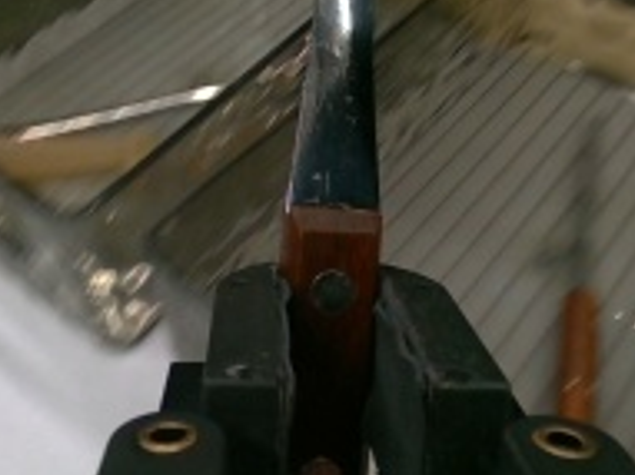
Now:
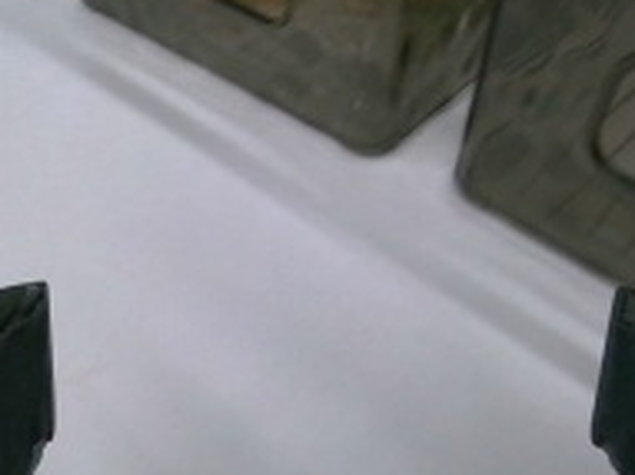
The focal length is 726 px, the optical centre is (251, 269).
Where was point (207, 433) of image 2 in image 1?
out of view
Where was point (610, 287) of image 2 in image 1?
hidden
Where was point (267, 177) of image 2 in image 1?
[32, 377]
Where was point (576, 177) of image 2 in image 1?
hidden
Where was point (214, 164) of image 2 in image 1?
out of view
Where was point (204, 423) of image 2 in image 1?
out of view
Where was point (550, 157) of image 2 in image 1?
hidden
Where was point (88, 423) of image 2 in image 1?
out of view
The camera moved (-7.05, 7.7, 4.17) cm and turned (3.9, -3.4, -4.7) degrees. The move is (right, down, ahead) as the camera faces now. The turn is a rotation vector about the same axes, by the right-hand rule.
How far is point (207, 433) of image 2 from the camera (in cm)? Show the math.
In image 1: out of view, so can't triangulate
Depth by eye ≈ 16.1 cm
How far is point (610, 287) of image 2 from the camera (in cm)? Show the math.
In image 1: hidden, so can't triangulate
Depth by eye ≈ 18.3 cm
